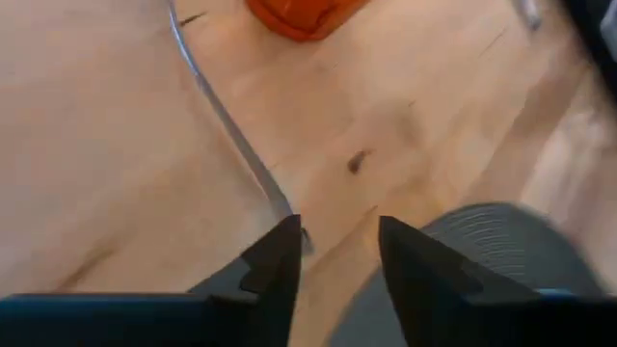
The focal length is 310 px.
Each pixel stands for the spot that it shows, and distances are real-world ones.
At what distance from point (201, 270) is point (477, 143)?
20.8 centimetres

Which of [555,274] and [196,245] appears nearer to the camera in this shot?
[196,245]

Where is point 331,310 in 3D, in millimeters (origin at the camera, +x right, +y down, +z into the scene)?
(10, 65, 151)

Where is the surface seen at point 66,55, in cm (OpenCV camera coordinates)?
(-9.4, -4.6, 11.8)

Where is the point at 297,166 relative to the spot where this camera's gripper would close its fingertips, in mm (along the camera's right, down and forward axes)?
(-17, -24, 47)

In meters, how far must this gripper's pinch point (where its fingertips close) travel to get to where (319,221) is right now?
0.047

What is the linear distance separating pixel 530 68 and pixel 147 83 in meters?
0.327

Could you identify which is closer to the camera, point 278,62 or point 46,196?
point 46,196

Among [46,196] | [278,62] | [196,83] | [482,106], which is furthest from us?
[482,106]

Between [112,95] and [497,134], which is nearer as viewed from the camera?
[112,95]

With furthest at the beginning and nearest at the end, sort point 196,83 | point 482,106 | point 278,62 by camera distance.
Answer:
1. point 482,106
2. point 278,62
3. point 196,83

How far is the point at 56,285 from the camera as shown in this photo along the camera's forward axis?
0.105 m

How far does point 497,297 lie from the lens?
0.180 ft

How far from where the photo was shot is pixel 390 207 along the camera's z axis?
0.590ft

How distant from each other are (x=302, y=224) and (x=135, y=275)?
72 millimetres

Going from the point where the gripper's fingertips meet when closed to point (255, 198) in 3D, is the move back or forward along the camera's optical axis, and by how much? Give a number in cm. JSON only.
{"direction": "forward", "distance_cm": 3.4}

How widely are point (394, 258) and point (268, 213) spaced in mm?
71

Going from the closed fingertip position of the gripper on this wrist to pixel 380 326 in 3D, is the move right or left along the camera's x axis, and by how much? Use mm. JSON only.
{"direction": "right", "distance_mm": 26}

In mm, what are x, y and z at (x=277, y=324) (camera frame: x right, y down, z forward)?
(-7, 32, 68)

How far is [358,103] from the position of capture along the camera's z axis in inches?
7.18

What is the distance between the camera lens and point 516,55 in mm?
285

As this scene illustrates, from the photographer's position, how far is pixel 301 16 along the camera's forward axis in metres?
0.155

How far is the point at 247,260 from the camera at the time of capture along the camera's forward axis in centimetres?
7.1

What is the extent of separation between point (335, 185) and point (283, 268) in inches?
3.82

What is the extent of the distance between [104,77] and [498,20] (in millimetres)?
316

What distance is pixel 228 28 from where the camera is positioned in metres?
0.152

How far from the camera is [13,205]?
0.103m
